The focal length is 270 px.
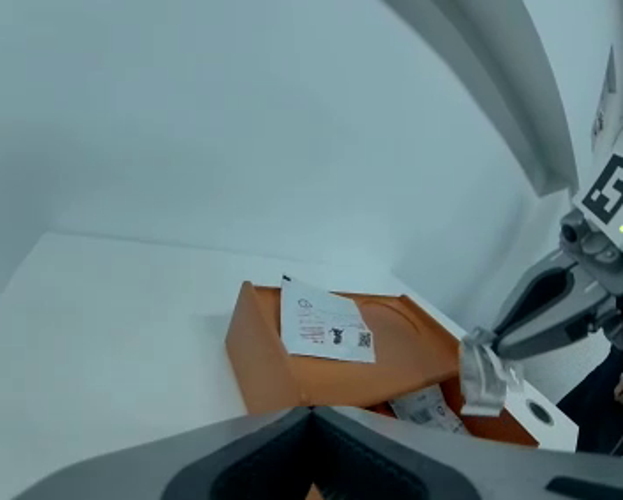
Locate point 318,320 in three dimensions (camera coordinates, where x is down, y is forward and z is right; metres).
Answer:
(0.061, 0.224, 0.006)

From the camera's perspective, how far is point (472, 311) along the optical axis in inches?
52.27

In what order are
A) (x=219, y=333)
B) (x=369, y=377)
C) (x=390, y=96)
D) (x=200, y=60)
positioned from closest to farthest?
(x=369, y=377), (x=219, y=333), (x=200, y=60), (x=390, y=96)

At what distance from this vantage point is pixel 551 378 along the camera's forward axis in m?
1.029

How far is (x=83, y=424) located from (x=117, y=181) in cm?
34.6

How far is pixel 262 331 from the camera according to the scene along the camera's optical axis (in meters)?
0.204

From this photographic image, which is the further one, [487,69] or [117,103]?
[487,69]

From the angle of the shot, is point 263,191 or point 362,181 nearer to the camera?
point 263,191

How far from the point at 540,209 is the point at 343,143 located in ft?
4.525

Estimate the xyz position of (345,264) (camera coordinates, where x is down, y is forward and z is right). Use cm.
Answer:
(3.5, 66.8, 8.5)

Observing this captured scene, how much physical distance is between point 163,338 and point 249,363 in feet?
0.341

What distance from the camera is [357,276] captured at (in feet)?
2.090

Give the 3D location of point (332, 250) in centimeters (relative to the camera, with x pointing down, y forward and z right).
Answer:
(0.0, 62.8, 5.0)

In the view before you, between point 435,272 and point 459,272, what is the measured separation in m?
0.203

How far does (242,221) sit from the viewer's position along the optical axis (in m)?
0.488

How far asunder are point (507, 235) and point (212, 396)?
142.1cm

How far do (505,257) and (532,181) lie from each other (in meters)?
0.415

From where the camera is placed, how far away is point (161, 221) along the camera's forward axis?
41.3cm

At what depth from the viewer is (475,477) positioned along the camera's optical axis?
48 millimetres

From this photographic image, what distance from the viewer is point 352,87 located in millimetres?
478

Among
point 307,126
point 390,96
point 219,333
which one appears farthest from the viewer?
point 390,96

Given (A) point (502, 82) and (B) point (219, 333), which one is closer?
(B) point (219, 333)

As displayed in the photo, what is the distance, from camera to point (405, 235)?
74.1 cm
